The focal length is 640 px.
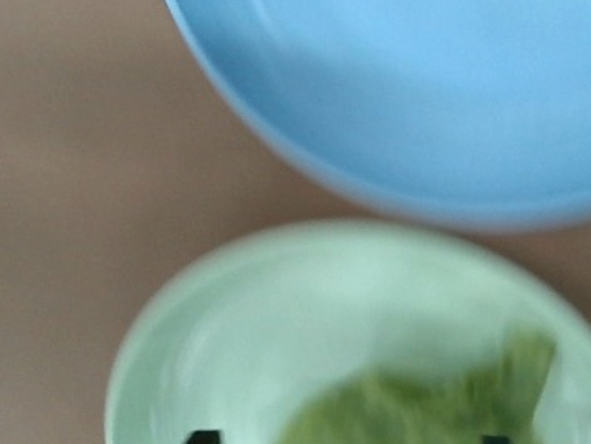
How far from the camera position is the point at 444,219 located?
0.213m

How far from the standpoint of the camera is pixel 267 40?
205mm

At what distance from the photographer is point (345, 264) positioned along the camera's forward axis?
0.224 metres

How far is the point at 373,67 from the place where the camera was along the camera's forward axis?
0.205m

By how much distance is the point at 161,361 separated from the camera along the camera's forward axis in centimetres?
24.6

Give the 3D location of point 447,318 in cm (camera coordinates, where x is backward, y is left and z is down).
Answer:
(-22.1, -5.4, 3.4)

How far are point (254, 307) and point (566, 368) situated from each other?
11.4 cm

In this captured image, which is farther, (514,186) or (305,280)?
(305,280)

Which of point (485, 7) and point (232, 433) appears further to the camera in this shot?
point (232, 433)

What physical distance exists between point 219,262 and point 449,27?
10.9cm

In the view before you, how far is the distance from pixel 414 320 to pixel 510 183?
6.0 centimetres

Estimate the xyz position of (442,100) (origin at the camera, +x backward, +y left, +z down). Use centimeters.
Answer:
(-20.2, -4.7, -3.9)

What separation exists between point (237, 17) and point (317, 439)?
154 mm

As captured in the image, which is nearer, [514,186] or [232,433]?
[514,186]

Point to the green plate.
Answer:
[187,363]

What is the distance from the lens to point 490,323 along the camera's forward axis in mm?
217

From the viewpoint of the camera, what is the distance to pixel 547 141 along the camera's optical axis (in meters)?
0.195

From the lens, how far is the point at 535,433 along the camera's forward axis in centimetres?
22.5
